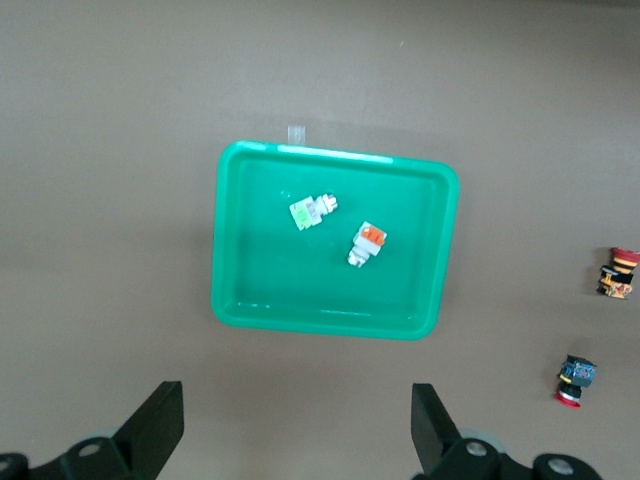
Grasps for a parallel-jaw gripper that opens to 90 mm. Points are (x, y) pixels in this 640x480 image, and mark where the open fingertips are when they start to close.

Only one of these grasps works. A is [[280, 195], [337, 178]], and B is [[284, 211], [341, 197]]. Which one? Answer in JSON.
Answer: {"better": "B", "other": "misses"}

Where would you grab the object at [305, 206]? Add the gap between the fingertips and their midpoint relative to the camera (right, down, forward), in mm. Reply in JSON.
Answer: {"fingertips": [[306, 190], [322, 226]], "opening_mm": 56, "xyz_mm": [-12, -51, 553]}

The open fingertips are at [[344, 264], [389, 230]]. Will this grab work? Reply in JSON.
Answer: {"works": true}

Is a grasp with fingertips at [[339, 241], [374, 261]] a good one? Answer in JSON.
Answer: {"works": true}

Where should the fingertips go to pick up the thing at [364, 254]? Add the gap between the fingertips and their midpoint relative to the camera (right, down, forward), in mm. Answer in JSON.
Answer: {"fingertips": [[353, 271], [381, 220]], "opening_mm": 84, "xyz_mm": [64, 2, 567]}

